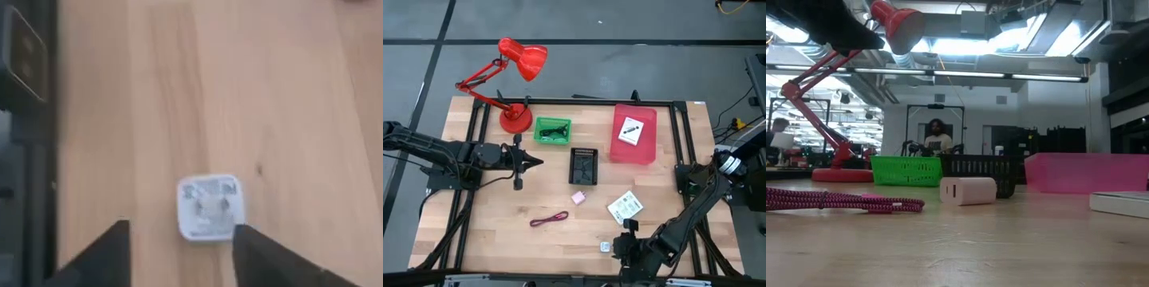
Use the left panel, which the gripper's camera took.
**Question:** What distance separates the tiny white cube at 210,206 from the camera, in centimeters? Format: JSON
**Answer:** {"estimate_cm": 16.7}

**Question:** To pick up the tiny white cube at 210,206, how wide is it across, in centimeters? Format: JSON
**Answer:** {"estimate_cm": 3.3}

